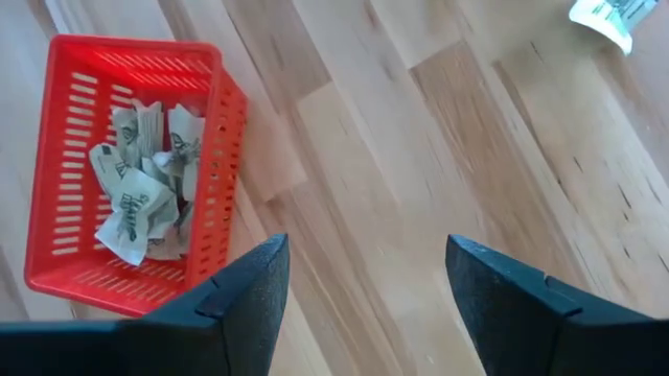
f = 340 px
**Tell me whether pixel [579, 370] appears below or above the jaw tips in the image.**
Pixel [579, 370] appears below the jaw tips in the image.

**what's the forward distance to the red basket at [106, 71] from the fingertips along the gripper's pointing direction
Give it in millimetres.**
Looks like 141 millimetres.

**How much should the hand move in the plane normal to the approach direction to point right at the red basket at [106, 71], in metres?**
Move the gripper 0.166 metres left and 0.051 metres up.

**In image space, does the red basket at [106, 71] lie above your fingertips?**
Yes.

